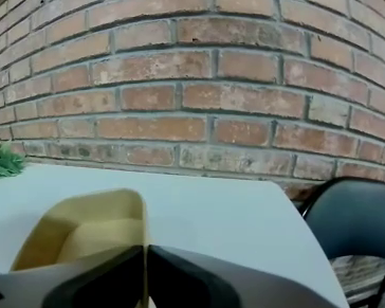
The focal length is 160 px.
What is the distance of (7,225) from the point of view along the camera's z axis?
12.4 cm

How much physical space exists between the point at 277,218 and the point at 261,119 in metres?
0.17

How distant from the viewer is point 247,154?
12.65 inches

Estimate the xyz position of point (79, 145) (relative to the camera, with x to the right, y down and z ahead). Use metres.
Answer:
(-0.267, -0.025, 0.316)

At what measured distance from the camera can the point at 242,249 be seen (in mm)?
177

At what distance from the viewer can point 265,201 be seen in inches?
10.62

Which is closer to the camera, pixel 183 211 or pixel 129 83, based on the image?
pixel 183 211

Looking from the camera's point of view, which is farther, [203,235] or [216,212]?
[216,212]

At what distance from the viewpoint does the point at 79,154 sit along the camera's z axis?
324 mm

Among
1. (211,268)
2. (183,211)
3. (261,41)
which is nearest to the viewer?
(211,268)

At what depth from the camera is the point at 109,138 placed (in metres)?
0.31

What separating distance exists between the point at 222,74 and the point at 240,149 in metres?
0.14

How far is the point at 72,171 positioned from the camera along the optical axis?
303 millimetres

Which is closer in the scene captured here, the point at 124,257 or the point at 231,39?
the point at 124,257

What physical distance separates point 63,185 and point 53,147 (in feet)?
0.48

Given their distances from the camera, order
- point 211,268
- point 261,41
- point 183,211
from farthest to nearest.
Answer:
point 261,41 > point 183,211 > point 211,268

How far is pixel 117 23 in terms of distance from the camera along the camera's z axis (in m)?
0.23

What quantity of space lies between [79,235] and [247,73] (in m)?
0.34

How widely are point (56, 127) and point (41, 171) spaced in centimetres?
12.3

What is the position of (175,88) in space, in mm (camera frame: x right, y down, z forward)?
(-26, -118, 280)

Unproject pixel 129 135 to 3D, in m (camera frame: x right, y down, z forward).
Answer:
(-0.127, -0.041, 0.309)

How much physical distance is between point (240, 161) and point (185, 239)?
19.8 centimetres

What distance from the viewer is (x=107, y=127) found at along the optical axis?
0.993 feet
